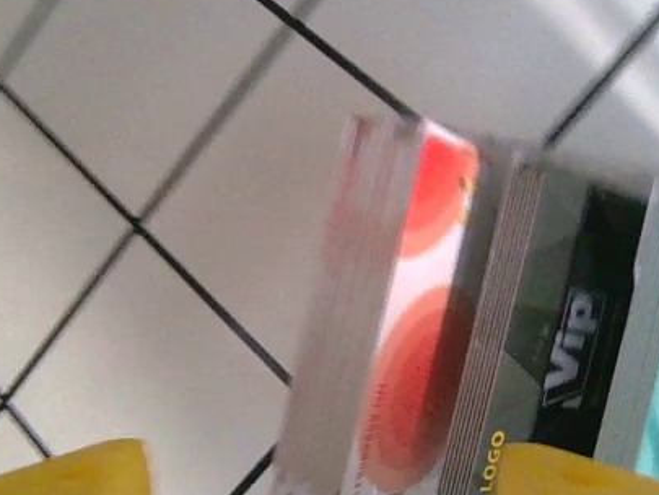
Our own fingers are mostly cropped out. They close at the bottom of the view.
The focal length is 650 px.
With respect to the gripper tips, the lateral displacement of the red-orange credit card at x=422, y=285 is 2.4 cm right.
Along the tool axis, the red-orange credit card at x=422, y=285 sits beyond the tool tip by 6.0 cm.
